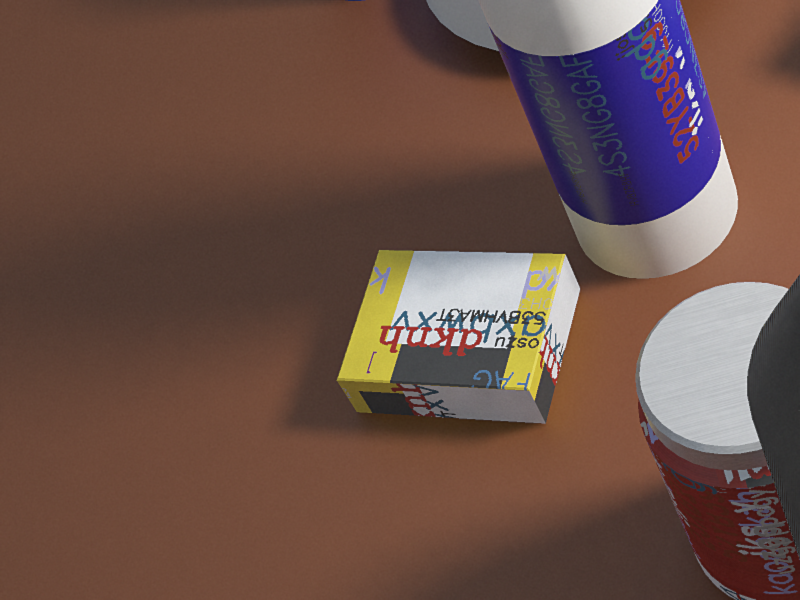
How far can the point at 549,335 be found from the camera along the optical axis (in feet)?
2.707

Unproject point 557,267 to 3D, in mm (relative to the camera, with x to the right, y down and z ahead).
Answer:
(70, -14, 837)

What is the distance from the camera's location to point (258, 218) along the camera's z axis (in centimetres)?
95.5

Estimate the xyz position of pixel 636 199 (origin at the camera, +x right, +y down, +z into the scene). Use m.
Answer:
(0.101, -0.043, 0.808)

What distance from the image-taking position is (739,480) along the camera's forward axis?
2.159 feet

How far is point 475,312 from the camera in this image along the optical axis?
83.7 centimetres

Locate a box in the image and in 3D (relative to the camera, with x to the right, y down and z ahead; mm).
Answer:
[461, 335], at (27, 16, 832)

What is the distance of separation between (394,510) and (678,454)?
19.2 centimetres

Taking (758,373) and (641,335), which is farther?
(641,335)

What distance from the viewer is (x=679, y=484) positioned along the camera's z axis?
679 millimetres

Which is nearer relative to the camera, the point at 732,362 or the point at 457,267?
the point at 732,362

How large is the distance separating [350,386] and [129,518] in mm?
123

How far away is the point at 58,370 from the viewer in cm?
93.8

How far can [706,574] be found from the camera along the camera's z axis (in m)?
0.750

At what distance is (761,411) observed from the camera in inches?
20.21

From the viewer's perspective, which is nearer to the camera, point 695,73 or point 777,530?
point 777,530

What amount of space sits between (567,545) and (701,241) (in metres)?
0.153

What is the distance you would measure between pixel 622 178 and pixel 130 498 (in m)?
0.273
